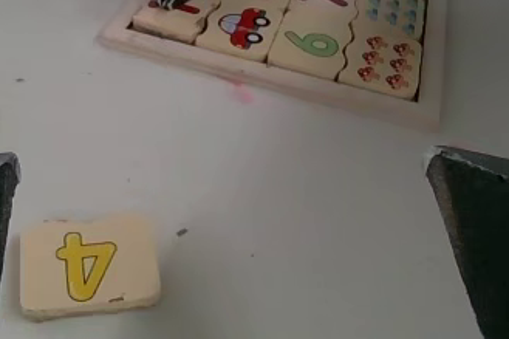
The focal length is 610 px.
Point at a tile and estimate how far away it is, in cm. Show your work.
Location: (79, 267)
Endpoints: (20, 273), (155, 258)
Apparent size = sqrt((155 - 20)**2 + (273 - 258)**2) = 136 px
Physical size ~ 3.5 cm
Distance = focal length * physical size / apparent size = 610 * 3.5 / 136 = 15.7 cm
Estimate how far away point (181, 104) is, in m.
0.211
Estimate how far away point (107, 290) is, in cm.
15.1
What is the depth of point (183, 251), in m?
0.168
